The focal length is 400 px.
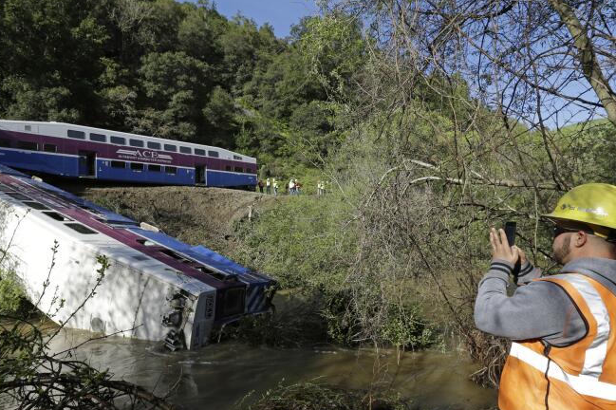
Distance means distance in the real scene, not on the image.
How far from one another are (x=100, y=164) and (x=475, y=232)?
1849cm

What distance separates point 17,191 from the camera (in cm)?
899

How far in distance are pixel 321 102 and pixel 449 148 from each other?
9.70ft

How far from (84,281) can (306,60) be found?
5.38m

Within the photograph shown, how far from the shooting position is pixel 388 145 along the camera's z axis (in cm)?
402

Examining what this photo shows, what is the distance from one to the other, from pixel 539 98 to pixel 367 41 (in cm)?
142

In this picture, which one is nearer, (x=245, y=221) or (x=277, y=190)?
(x=245, y=221)

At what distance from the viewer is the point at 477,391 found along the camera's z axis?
543 cm

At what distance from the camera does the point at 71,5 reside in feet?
96.1

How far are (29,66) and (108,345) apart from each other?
2502cm

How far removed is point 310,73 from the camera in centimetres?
438

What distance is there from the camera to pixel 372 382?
5.44 m

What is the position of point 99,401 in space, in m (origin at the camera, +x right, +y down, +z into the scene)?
(-1.18, 1.11, 2.19)

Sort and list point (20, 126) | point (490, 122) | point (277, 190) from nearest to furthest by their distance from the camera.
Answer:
point (490, 122), point (20, 126), point (277, 190)

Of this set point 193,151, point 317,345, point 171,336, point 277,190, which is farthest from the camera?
point 277,190

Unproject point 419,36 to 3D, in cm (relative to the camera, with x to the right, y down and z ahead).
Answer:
(91, -139, 337)

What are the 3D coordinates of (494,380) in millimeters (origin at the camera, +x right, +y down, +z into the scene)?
(2368, 2238, 5154)

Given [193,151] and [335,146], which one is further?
[193,151]

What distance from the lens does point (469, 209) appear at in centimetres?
390

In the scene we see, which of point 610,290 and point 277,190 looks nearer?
point 610,290

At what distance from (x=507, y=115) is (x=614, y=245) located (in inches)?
67.4

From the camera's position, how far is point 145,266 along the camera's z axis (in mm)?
6682

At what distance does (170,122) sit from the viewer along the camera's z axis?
102ft
